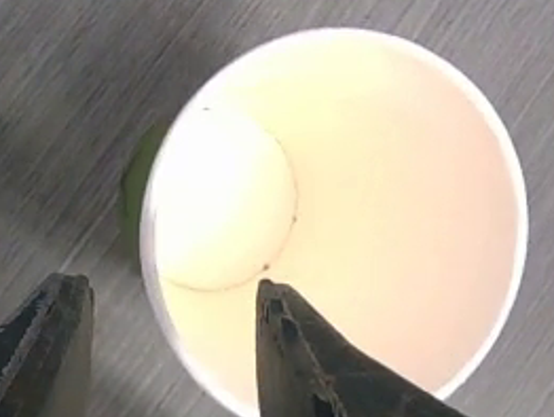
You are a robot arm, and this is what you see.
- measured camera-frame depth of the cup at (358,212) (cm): 24.4
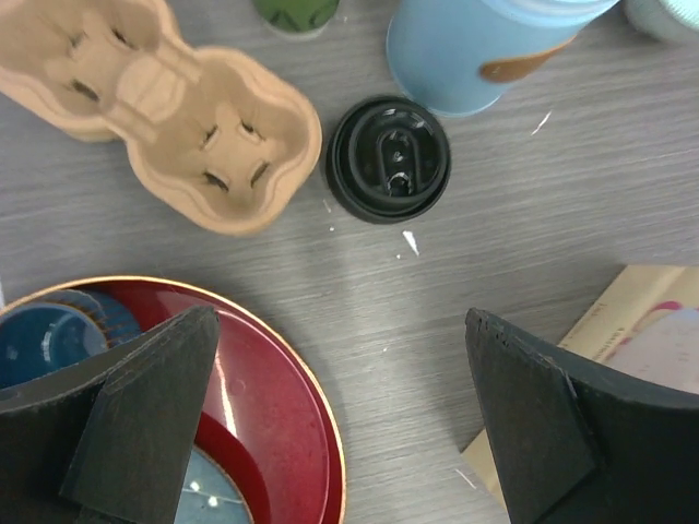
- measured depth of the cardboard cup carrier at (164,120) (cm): 26.2
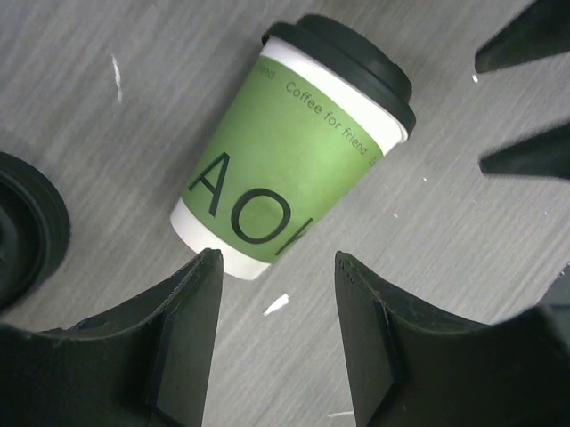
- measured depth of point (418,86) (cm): 24.2
